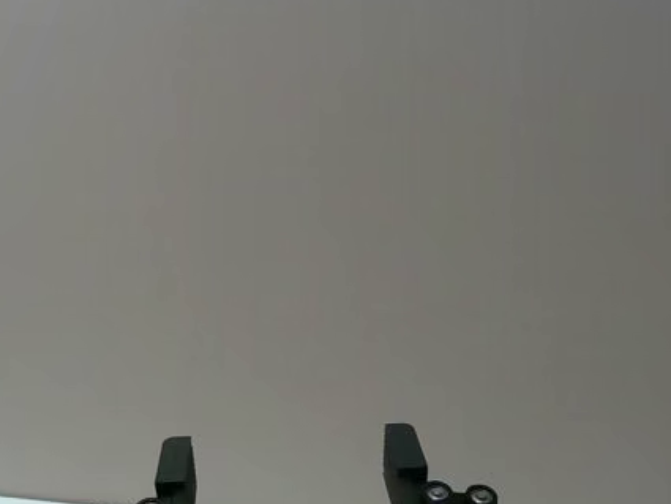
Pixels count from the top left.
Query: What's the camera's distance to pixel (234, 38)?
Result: 0.309 m
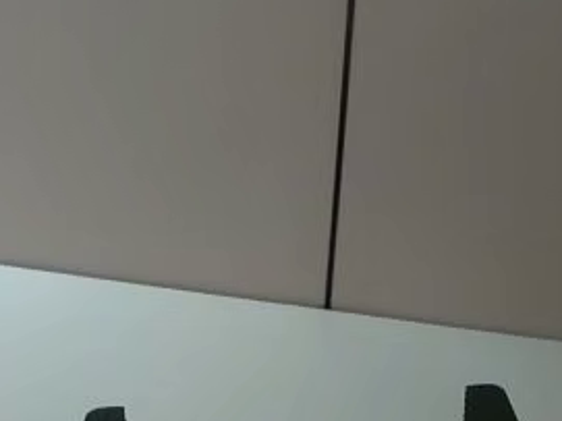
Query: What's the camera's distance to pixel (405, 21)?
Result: 0.435 m
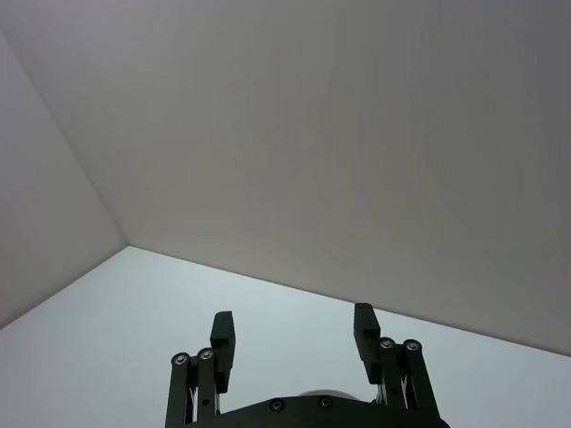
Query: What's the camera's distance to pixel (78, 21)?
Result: 0.497 m
